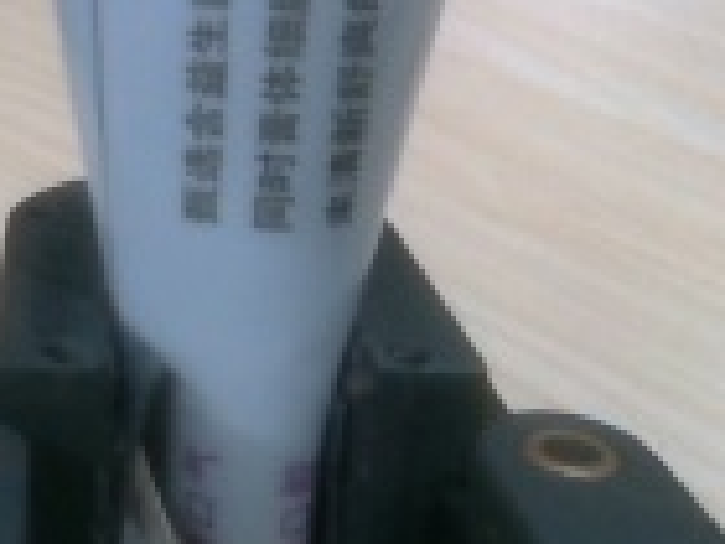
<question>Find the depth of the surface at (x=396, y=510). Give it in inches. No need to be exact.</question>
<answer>3</answer>
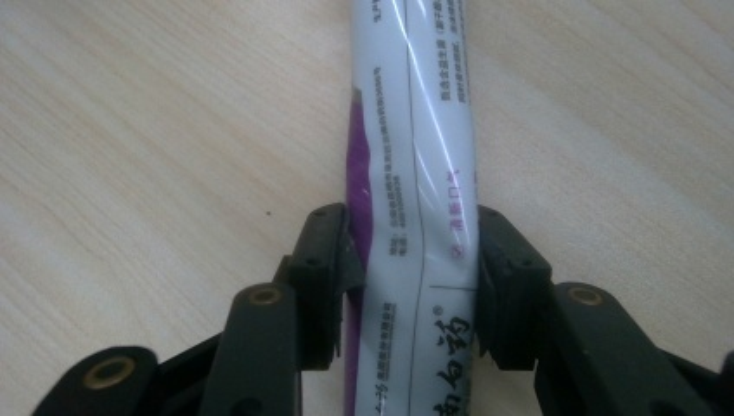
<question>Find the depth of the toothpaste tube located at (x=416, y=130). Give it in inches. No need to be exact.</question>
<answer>4</answer>
